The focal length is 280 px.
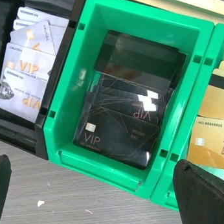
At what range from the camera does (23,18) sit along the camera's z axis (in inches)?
13.79

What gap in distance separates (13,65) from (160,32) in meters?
0.185

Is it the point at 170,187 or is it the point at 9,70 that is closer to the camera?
the point at 170,187

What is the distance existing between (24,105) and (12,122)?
0.029m

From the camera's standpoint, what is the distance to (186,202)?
0.128 m

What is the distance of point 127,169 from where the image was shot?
0.991 ft

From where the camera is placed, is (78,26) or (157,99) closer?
(78,26)

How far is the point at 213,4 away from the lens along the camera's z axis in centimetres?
29.1

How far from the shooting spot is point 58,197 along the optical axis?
0.346 metres

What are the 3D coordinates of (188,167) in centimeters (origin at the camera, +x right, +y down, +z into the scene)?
(3.5, 2.5, 12.8)

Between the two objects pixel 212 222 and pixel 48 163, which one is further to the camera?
pixel 48 163

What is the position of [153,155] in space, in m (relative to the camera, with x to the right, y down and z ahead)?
(0.042, 0.044, 0.284)

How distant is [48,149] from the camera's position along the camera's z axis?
0.299m

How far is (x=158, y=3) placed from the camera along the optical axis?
31.3 cm

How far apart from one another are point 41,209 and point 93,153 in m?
0.108

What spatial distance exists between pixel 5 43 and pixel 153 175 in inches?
9.74

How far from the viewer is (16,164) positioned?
1.173 feet
